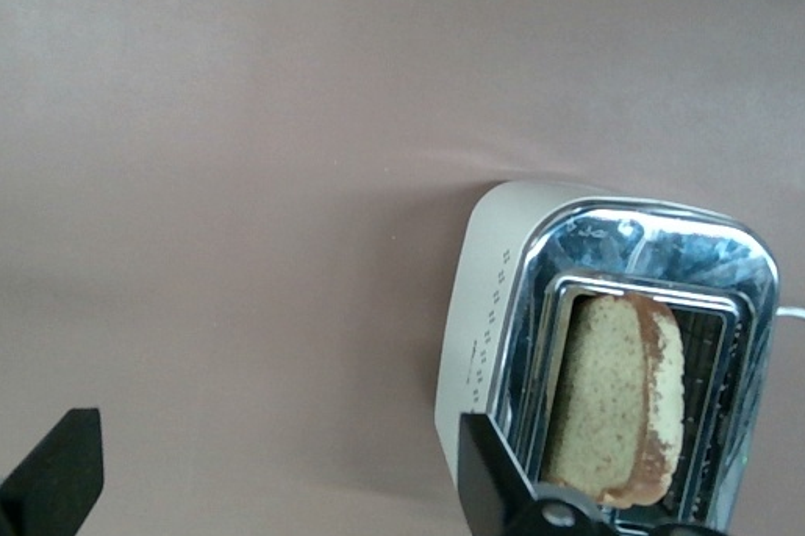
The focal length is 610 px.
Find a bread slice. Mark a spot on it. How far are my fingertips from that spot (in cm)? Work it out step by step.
Where the fingertips would meet: pixel (286, 426), depth ~ 16.4 cm
Bread slice: pixel (615, 430), depth ~ 31.7 cm
Forward = object depth - fingertip depth = 31.7 - 16.4 = 15.3 cm
Right of the fingertips ~ 16.3 cm
Down from the fingertips ~ 5.9 cm
Straight-line distance = sqrt(forward**2 + right**2 + down**2) = sqrt(15.3**2 + 16.3**2 + 5.9**2) = 23.1 cm
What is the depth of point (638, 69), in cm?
50.2
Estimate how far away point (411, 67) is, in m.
0.507
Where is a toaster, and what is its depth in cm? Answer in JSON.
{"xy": [549, 246], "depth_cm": 34.2}
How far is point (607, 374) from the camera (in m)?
0.334
